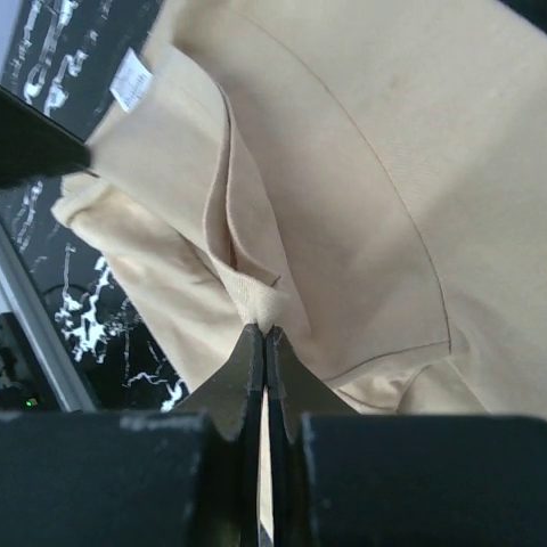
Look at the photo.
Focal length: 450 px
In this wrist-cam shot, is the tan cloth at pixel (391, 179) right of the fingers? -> Yes
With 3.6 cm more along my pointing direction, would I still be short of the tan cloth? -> Yes
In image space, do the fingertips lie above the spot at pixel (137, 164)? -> No
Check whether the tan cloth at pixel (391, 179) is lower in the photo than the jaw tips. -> No
